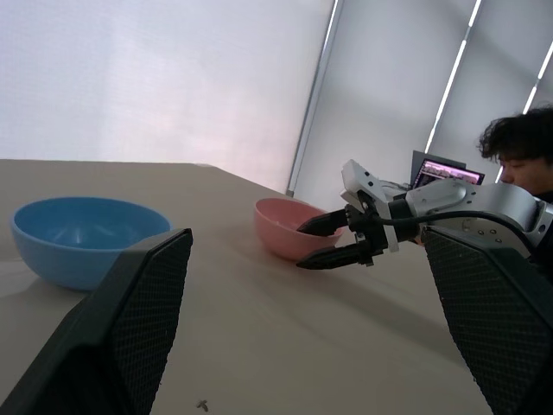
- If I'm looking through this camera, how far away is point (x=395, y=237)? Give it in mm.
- 356 mm
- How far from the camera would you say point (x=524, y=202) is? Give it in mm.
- 314 mm
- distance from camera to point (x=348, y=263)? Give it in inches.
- 15.7 in
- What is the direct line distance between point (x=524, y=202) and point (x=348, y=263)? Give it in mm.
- 185 mm
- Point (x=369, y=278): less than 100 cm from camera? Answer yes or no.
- yes
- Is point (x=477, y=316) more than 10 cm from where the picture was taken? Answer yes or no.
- no
